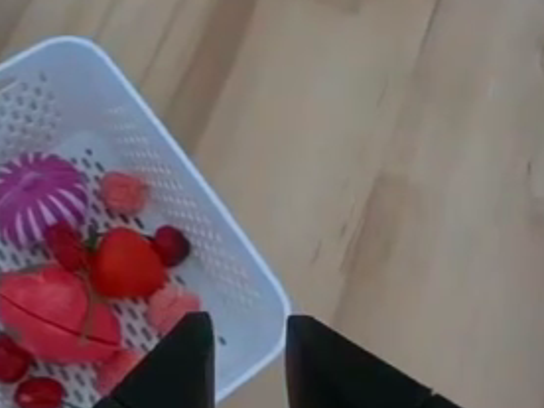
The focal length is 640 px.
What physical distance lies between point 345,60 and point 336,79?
0.055ft

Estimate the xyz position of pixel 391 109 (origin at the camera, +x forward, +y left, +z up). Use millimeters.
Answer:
(425, -74, 60)

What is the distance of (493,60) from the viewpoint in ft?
1.471

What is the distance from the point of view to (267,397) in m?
0.349

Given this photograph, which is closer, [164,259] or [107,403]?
[107,403]

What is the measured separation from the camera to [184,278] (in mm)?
360

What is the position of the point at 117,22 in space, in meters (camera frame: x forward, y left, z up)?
(0.422, 0.104, 0.120)

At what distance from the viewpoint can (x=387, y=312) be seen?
14.81 inches

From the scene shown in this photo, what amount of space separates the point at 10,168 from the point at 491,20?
1.090 ft

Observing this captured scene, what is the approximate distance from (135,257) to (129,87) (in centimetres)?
8.7

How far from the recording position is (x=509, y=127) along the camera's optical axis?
43.1 centimetres

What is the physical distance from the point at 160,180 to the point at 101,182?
0.041m

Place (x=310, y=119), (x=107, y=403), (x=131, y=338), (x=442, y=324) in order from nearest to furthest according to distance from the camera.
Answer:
(x=107, y=403)
(x=131, y=338)
(x=442, y=324)
(x=310, y=119)

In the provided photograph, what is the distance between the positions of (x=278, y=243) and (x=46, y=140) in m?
0.151

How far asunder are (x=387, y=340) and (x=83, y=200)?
0.617ft

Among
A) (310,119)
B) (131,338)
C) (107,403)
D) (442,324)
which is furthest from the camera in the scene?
(310,119)

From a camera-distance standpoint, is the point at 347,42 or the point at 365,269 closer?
the point at 365,269

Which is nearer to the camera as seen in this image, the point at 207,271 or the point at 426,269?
the point at 207,271

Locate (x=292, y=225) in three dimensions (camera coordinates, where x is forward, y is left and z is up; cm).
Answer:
(38.7, -1.1, -1.3)

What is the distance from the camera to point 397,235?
0.394 m

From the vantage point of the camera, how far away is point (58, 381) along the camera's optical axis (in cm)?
33.1

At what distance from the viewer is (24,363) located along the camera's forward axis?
12.70 inches

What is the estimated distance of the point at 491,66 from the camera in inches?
17.59
